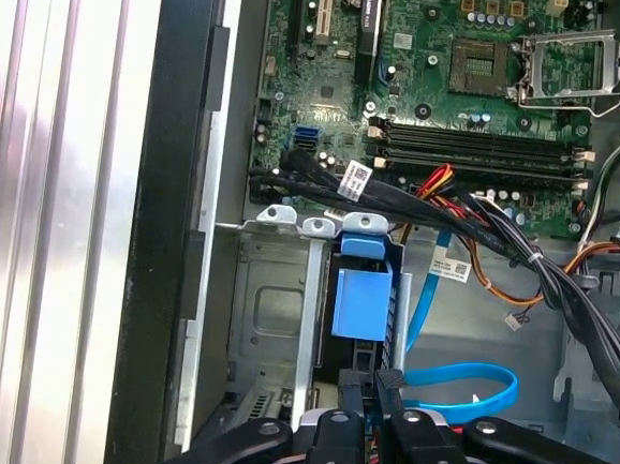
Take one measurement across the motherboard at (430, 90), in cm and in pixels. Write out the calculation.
Actual span ≈ 23.4 cm
Edges: (261, 80), (588, 101)
Span in pixels = √((588 - 261)² + (101 - 80)²) = 328 px
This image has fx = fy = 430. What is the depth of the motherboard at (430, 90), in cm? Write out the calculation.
Distance from the camera = focal length × actual span / span in pixels = 430 × 23.4 / 328 = 30.7 cm
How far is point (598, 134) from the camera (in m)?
0.321
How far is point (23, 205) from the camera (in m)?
0.321
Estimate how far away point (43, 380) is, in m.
0.316
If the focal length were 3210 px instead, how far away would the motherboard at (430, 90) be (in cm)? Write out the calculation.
Distance from the camera = focal length × actual span / span in pixels = 3210 × 23.4 / 328 = 229.0 cm
